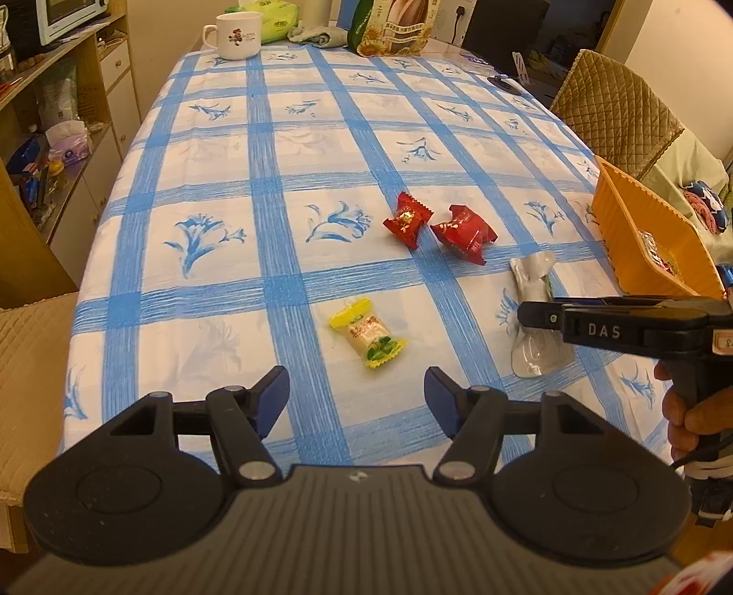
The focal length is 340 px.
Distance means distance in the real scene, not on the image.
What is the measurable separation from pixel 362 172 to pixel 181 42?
1.266 m

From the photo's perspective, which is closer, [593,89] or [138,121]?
[593,89]

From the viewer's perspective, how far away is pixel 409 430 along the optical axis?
0.193 meters

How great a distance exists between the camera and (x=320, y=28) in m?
0.550

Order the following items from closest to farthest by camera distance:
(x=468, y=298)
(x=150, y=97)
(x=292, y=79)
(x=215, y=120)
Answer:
(x=468, y=298) → (x=215, y=120) → (x=292, y=79) → (x=150, y=97)

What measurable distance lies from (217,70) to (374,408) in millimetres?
554

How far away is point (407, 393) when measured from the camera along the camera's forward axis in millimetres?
207

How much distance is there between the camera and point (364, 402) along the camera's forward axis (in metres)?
0.199

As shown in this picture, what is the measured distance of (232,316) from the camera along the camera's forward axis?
0.710 feet

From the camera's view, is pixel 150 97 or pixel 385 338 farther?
pixel 150 97

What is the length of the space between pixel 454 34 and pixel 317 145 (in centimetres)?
103.0

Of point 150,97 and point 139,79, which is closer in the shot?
point 139,79

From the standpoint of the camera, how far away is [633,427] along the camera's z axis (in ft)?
0.697

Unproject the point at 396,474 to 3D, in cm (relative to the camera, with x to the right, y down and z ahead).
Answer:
(0.7, 3.6, 5.9)

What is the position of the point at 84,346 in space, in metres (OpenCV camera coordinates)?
(-0.191, 0.040, 0.181)

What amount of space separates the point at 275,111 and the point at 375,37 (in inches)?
13.33

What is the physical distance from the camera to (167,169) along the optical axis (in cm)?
29.0

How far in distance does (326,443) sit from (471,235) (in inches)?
7.31

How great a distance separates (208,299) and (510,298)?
23.5cm

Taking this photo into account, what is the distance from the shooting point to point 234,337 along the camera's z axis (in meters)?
0.208

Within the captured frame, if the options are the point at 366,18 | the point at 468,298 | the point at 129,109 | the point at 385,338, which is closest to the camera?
the point at 385,338

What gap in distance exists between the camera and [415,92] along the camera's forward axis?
484 mm

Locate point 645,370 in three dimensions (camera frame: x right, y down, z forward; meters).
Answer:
(0.296, 0.083, 0.251)
